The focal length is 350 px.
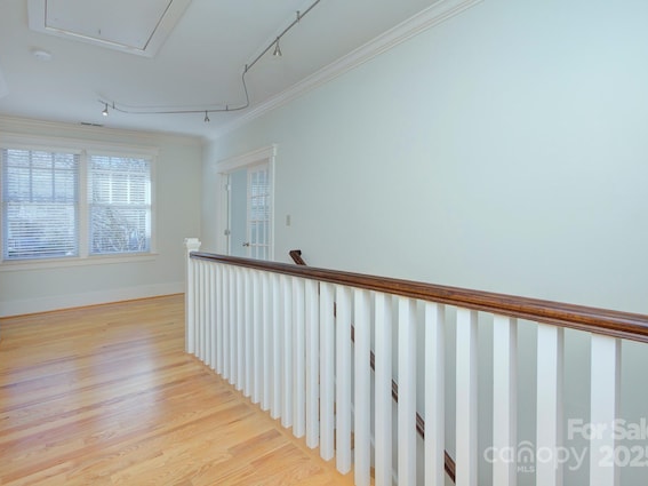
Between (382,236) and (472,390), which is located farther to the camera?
(382,236)

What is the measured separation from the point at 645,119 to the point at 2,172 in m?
6.07

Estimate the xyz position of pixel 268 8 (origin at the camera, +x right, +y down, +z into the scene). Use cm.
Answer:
(-36, -150, 220)

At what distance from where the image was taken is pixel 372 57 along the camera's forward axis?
2.66m

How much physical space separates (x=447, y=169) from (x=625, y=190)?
89 centimetres

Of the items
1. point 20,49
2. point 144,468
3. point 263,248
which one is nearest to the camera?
point 144,468

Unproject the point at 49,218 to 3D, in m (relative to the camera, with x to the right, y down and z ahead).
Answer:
(-3.72, -0.33, 4.64)

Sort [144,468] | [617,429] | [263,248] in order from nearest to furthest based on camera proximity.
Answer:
[617,429], [144,468], [263,248]

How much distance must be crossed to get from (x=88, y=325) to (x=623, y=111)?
16.4 feet

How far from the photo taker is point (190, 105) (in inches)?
157

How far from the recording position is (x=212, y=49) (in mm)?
2703

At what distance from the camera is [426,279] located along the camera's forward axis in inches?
90.7

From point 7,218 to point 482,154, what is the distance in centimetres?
545

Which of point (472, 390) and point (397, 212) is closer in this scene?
point (472, 390)

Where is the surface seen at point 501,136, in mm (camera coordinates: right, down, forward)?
(990, -594, 1941)

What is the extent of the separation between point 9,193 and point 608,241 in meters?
5.99

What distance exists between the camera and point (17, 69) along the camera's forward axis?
9.80 ft

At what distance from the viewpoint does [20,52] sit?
268cm

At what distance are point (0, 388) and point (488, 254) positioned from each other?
3.46m

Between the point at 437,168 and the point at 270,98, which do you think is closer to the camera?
the point at 437,168

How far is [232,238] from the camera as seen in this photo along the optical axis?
17.2ft

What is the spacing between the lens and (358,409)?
1.50m

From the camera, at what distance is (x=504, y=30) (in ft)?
6.27
